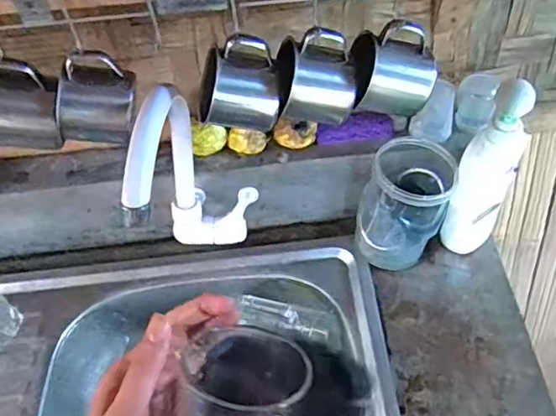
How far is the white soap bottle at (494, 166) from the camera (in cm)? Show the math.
Endpoints: (525, 79), (452, 251)
True size: about 21.4 cm
Size in the image = sqrt((525 - 452)^2 + (251 - 79)^2) = 187 px
Focal length: about 560 px
Distance from the camera = focal length * true size / size in the image = 560 * 21.4 / 187 = 64.1 cm
